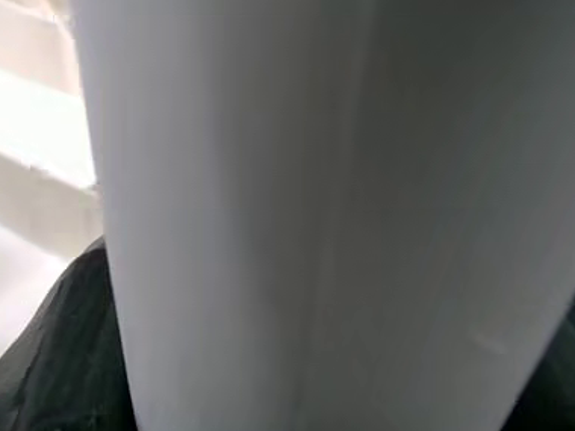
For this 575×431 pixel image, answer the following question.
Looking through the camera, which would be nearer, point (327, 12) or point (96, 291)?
point (327, 12)

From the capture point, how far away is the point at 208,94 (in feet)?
0.167

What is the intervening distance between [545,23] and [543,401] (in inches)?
1.37

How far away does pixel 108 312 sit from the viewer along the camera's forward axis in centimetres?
6.4

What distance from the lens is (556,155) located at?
0.053m

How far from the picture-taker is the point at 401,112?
0.049 metres

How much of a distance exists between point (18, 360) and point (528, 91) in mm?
53

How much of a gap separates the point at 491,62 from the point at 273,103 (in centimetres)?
1.7

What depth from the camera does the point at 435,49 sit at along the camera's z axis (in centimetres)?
4.6

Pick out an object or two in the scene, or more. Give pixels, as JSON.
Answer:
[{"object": "leg", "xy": [345, 156]}]

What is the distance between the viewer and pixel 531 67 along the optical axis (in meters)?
0.048

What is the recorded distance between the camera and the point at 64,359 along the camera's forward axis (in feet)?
0.194

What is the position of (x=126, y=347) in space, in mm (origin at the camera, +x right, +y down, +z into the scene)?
(-16, 13, 60)

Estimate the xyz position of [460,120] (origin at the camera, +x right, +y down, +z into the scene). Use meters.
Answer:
(0.013, -0.007, 0.049)

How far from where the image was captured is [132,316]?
0.057 metres

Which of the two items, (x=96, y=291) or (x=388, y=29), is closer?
(x=388, y=29)
